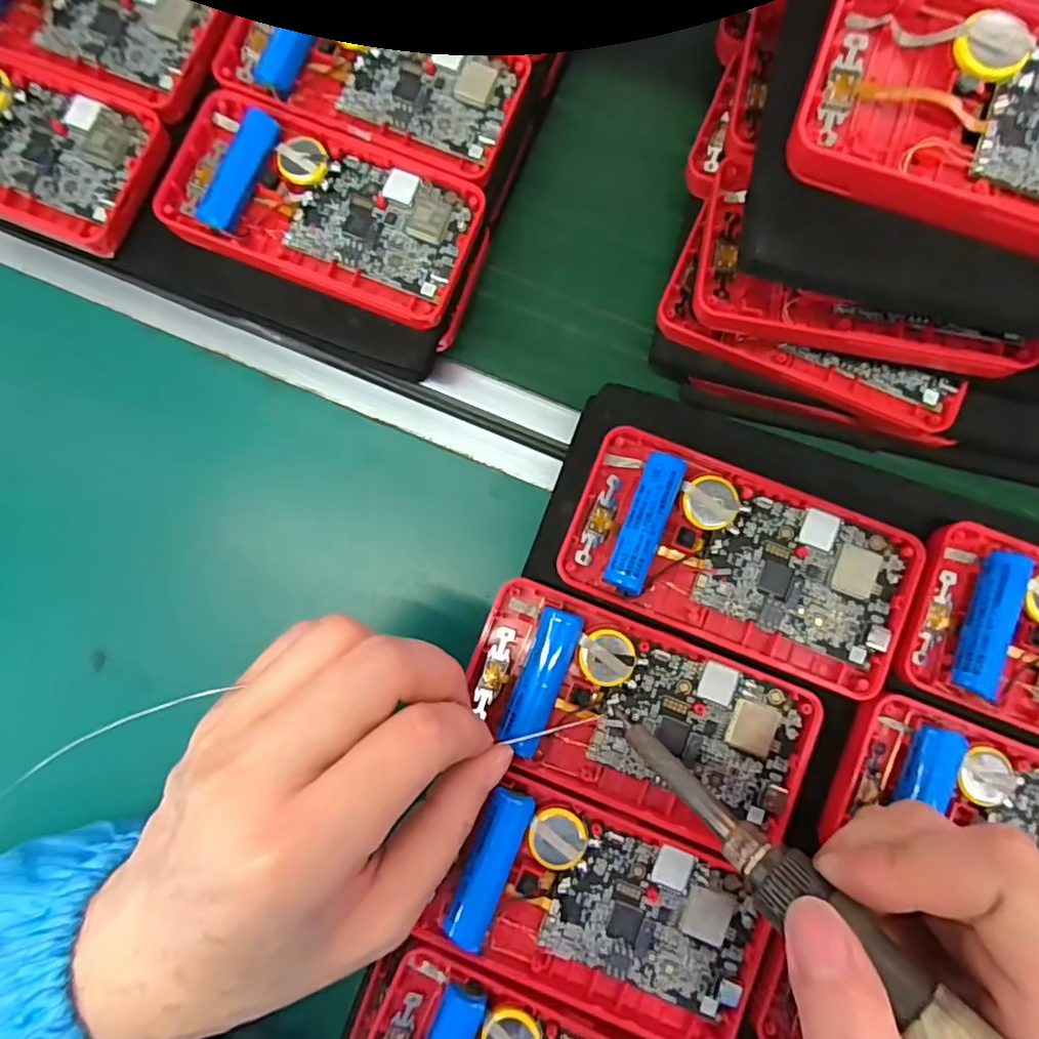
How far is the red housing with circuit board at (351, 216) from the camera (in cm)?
23.5
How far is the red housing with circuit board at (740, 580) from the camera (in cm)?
21.0
